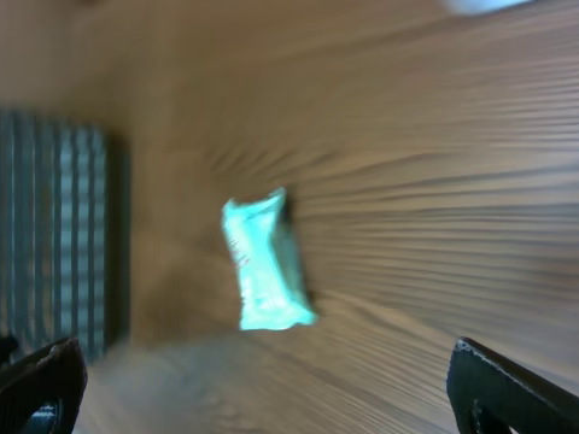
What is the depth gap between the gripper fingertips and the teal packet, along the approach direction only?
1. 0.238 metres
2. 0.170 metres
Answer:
1
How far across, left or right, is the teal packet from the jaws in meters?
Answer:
Left 0.007 metres
